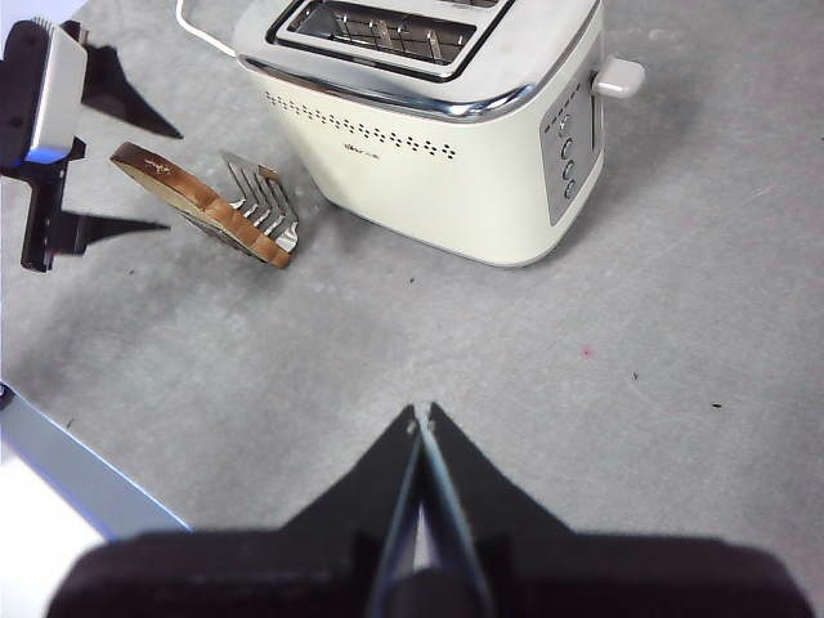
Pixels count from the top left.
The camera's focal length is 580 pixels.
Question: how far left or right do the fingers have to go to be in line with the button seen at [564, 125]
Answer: 9.0cm right

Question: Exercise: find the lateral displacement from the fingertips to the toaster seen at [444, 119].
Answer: 1.3cm right

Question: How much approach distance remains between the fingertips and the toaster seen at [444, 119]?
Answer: 24.6cm

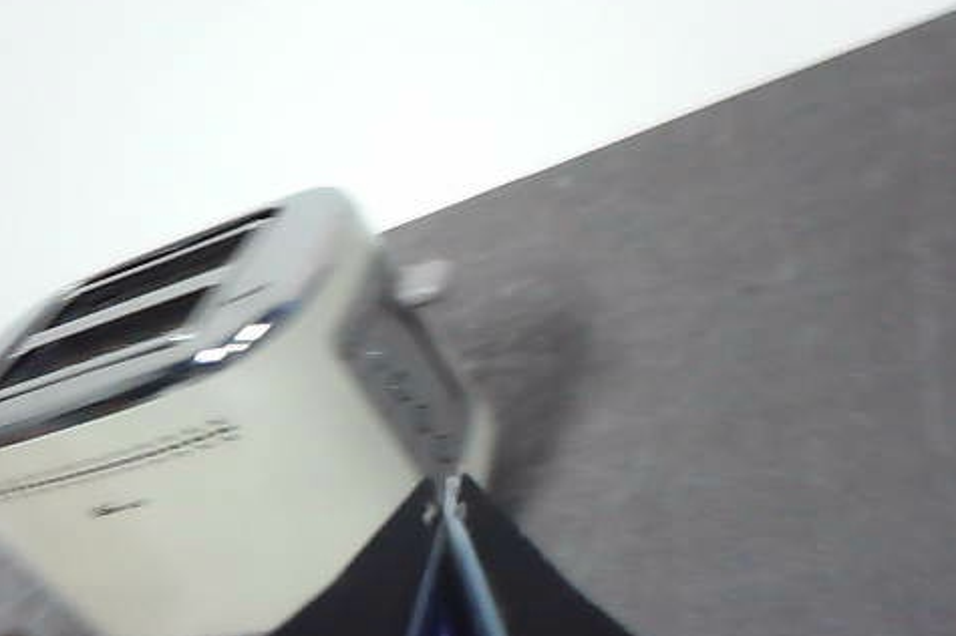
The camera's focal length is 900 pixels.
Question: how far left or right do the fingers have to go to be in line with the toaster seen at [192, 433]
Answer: 10.7cm left

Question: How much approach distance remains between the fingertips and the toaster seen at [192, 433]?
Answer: 23.5cm

